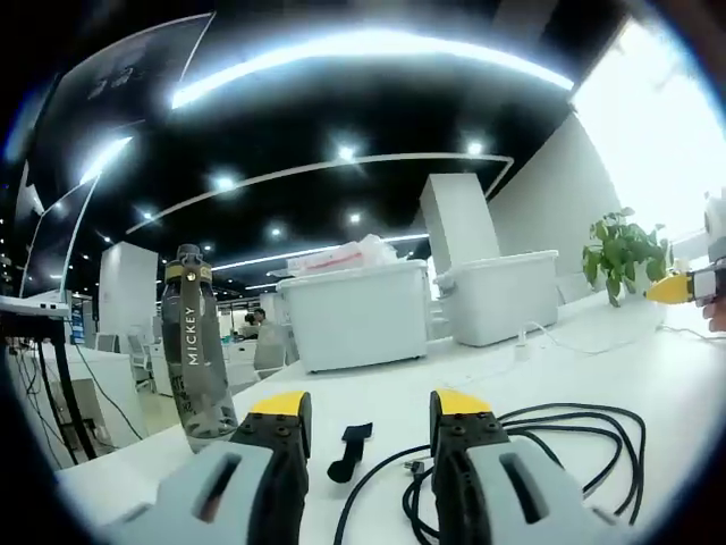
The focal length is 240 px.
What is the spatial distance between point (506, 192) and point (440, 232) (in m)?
1.736

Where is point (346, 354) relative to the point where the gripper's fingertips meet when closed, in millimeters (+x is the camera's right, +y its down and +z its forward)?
(-67, 168, 517)

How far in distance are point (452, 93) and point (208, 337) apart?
2.777 m

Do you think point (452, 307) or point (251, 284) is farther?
point (251, 284)

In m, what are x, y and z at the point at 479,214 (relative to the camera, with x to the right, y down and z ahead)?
(1.447, -0.836, 2.911)

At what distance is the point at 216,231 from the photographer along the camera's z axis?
3.823 m

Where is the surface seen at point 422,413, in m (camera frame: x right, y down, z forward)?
(0.069, 0.185, 0.280)

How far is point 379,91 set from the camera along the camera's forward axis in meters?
1.873

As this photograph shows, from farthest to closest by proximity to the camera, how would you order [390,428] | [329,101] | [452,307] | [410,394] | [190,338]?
[329,101] → [452,307] → [410,394] → [390,428] → [190,338]

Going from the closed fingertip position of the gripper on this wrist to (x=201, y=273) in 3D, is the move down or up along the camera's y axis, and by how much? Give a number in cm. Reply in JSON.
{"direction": "up", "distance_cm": 5.4}

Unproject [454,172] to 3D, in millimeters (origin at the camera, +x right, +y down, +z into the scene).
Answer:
(1280, -1611, 3300)

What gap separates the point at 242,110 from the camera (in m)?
1.763

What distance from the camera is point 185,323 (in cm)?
16.5

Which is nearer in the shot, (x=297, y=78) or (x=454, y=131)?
(x=297, y=78)

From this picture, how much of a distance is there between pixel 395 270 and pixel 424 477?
0.542 meters

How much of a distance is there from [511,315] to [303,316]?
601 mm

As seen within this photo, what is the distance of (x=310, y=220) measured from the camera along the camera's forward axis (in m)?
4.282

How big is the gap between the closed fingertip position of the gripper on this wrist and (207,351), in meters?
0.184

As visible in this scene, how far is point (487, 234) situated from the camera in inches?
112.47

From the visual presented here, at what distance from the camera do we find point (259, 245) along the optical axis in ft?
15.548

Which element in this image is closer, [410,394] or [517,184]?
[410,394]

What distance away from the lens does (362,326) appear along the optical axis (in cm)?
64.5

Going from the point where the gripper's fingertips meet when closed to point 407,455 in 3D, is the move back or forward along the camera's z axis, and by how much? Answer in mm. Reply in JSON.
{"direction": "forward", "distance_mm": 59}

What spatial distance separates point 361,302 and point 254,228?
4.218m

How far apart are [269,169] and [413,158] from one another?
6.256ft

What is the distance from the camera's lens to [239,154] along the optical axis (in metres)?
2.364

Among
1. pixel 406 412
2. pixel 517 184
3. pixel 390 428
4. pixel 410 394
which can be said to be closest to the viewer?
pixel 390 428
